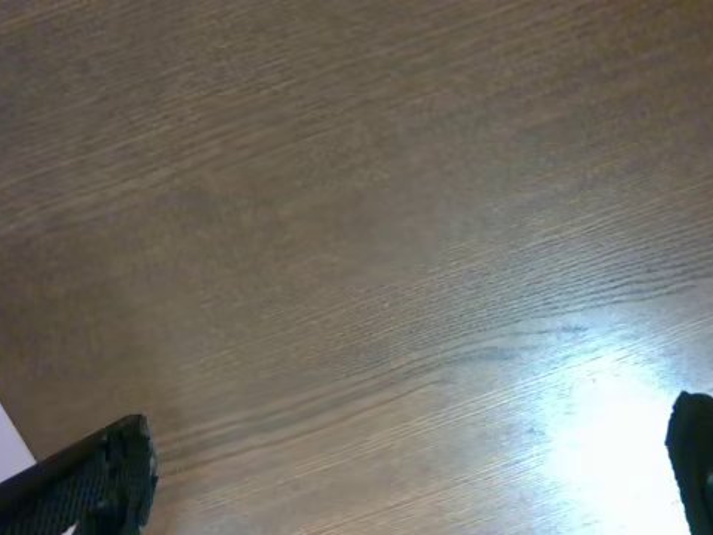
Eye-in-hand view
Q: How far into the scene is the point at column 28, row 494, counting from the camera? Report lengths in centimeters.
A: ~7 cm
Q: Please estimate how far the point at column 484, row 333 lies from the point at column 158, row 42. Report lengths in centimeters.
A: ~25 cm
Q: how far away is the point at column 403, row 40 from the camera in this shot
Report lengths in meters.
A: ~0.27 m
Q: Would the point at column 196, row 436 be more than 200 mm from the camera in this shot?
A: yes
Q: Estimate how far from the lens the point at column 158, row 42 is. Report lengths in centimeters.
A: ~27 cm
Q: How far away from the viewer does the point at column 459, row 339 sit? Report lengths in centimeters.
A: ~30 cm
